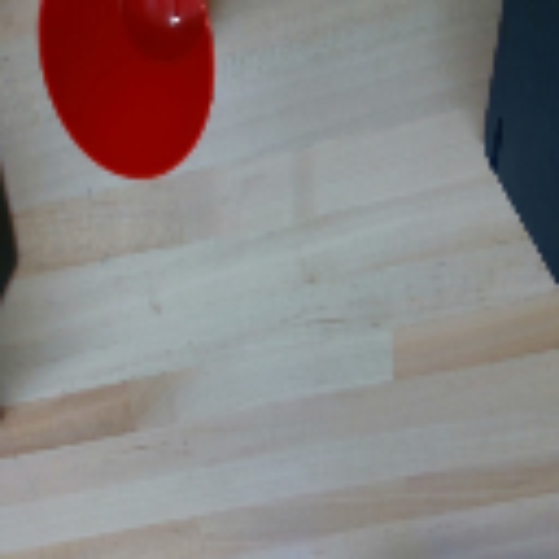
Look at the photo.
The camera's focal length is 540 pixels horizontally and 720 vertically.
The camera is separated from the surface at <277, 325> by 0.388 meters.
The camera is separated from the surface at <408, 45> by 0.320 meters.
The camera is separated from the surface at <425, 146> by 0.342 meters.
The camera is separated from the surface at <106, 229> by 0.358 meters.
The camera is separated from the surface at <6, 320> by 0.382 meters.
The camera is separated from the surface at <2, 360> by 0.395 meters.
